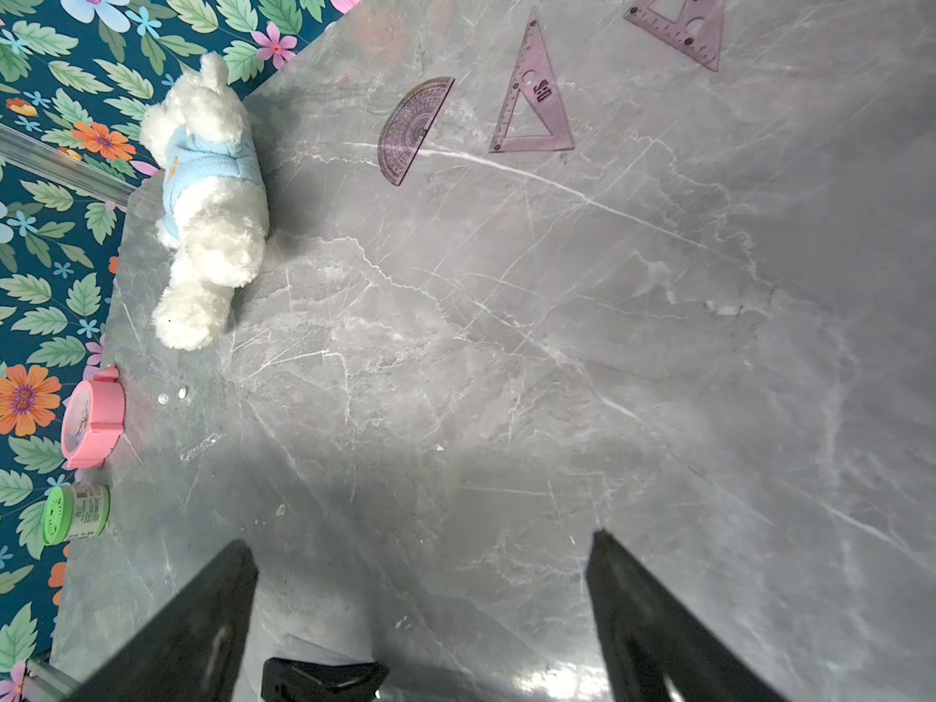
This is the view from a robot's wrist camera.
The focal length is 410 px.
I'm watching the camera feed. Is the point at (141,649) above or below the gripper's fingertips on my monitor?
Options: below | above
below
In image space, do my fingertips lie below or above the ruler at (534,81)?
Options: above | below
below
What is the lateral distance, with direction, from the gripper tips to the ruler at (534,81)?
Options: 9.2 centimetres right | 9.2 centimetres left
9.2 centimetres right
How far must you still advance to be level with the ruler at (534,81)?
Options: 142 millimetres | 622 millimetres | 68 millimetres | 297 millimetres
297 millimetres
